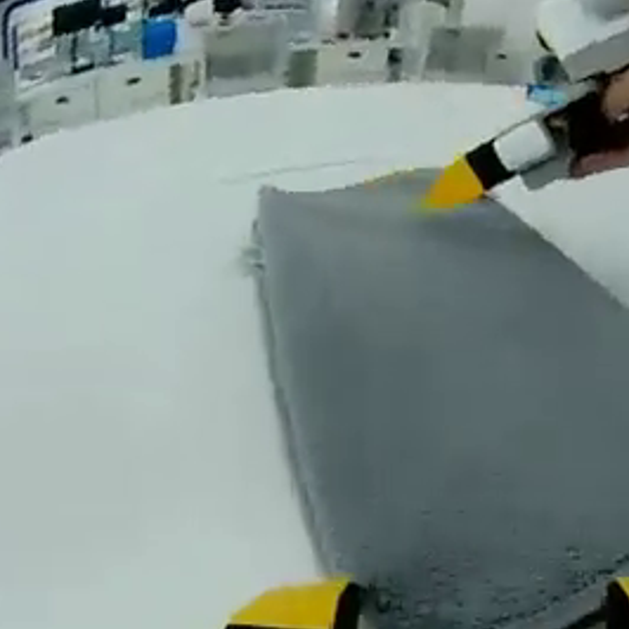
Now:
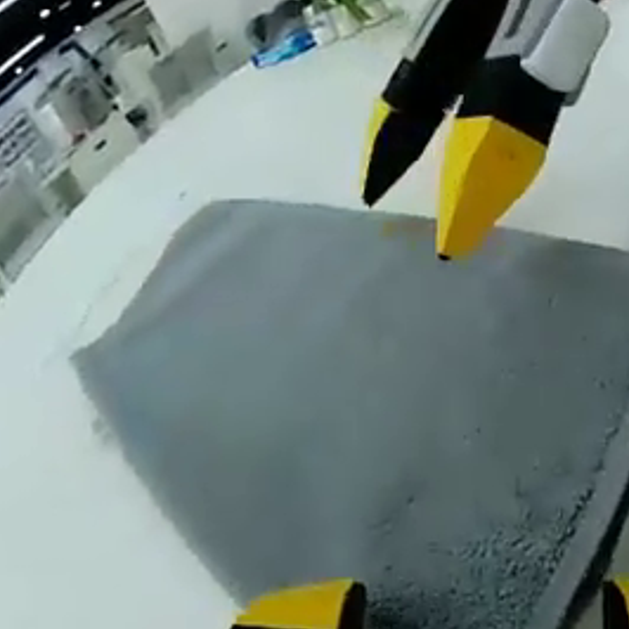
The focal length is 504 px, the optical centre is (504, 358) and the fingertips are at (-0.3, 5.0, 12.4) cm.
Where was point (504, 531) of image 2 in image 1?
[564, 543]
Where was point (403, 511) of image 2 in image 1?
[482, 484]
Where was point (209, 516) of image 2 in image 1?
[316, 400]
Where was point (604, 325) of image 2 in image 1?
out of view
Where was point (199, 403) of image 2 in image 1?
[361, 304]
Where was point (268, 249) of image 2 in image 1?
[473, 235]
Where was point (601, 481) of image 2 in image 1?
out of view
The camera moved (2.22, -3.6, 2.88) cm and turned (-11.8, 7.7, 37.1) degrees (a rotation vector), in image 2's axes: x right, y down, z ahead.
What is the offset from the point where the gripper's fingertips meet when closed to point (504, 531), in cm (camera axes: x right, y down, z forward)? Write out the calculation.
In image 1: (564, 543)
Lens distortion: small
Corrected for the turn = (564, 543) rotated by (11.8, -7.7, -37.1) degrees = (561, 389)
Parallax in y = 389 - 531 = -142 px
Pixels from centre = 389 - 358 = 31 px
Depth = (focal length * move down - pixels from centre * move ahead) / parallax = (504 * (-3.6) - 31 * 2.88) / (-142) = (-1814.4 - 89.28) / (-142) = -1903.68 / (-142) = 13.4 cm
Right of the camera: about 0.0 cm
Down from the camera: about 4.8 cm
Offset = (right, down, depth) - fingertips = (0.0, 4.8, 13.4) - (-0.3, 5.0, 12.4) = (0.3, -0.2, 1.0) cm
Between the fingers? maybe
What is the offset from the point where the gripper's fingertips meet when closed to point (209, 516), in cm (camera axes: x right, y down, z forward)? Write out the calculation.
In image 1: (316, 400)
Lens distortion: too large to triangulate
Depth by eye: about 16.9 cm
Right of the camera: about -11.8 cm
Down from the camera: about 6.3 cm
Offset = (right, down, depth) - fingertips = (-11.8, 6.3, 16.9) - (-0.3, 5.0, 12.4) = (-11.5, 1.3, 4.5) cm
Between the fingers? no
